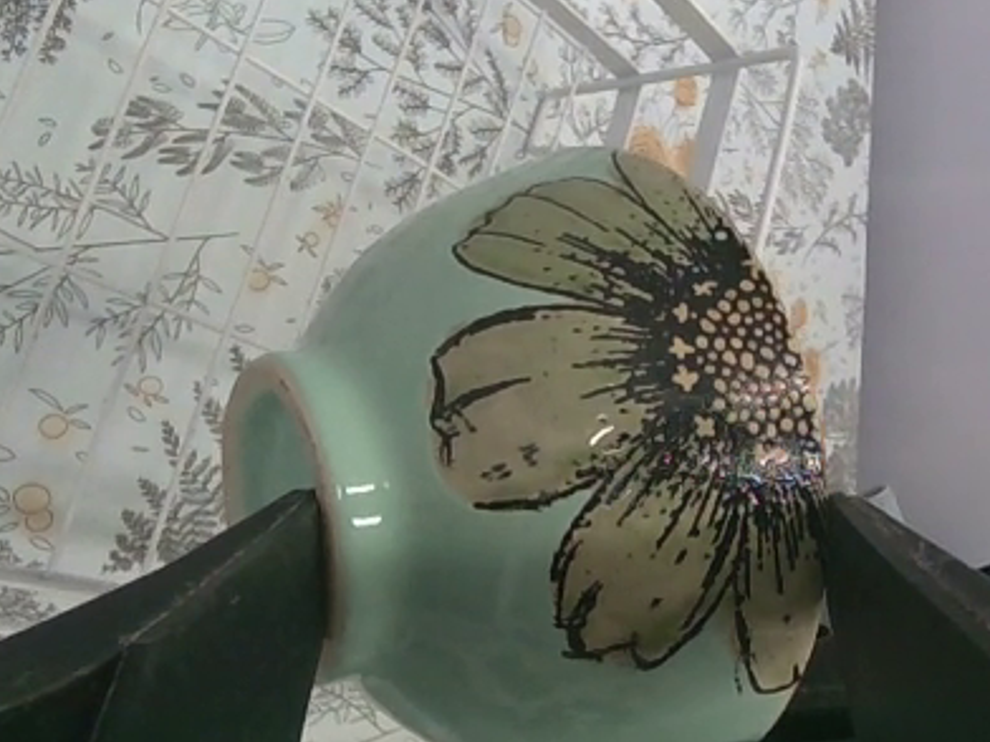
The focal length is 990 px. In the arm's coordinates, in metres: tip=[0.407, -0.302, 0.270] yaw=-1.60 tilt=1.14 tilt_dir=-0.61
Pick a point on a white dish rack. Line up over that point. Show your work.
White dish rack: pixel (566, 66)
Spot straight below the gripper: (574, 517)
Offset right in the image ≈ 0.245 m
Offset up in the image ≈ 0.173 m
Image right, in the arm's axes = (cos(yaw), sin(yaw)) = (cos(-1.60), sin(-1.60)) = (-0.029, -1.000)
Image up, in the arm's axes = (-sin(yaw), cos(yaw)) = (1.000, -0.029)
Move = offset right × image right + offset up × image up = 0.245 × (-0.029, -1.000) + 0.173 × (1.000, -0.029) = (0.166, -0.250) m
New position = tip + move = (0.407, -0.302) + (0.166, -0.250) = (0.573, -0.552) m
Length of the move = √(0.166² + (-0.250)²) = 0.300 m
Lined up already (within 0.02 m)? 0.300 ≥ 0.02, so no
